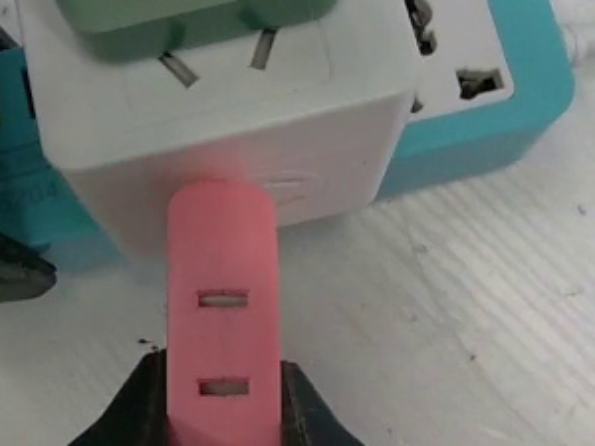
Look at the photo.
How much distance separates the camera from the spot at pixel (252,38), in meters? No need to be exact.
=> 0.12 meters
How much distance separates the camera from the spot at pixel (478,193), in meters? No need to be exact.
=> 0.22 meters
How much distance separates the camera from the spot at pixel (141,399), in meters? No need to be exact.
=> 0.11 meters
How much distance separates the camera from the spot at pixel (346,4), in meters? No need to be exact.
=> 0.12 meters
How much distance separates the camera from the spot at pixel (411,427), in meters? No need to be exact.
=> 0.21 meters
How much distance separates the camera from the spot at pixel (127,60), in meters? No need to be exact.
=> 0.12 meters
